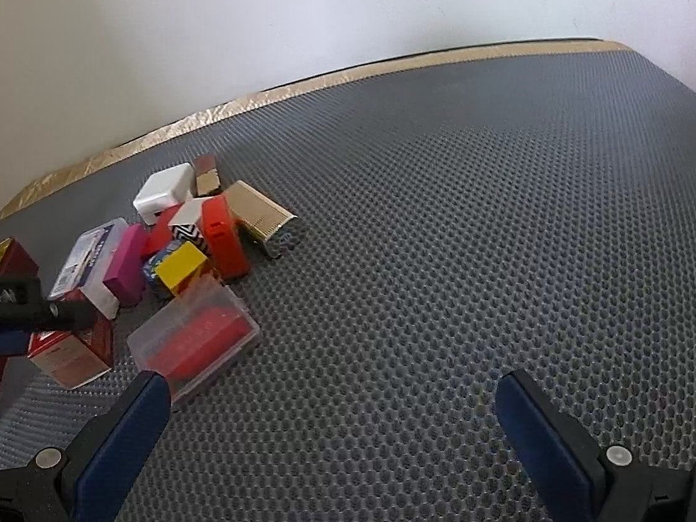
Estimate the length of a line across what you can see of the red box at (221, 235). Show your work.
Physical size ≈ 5.3 cm
Edges: (210, 198), (235, 278)
Size in the image = sqrt((235 - 210)^2 + (278 - 198)^2) = 84 px
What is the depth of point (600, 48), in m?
0.362
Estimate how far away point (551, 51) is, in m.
0.374
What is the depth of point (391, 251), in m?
0.229
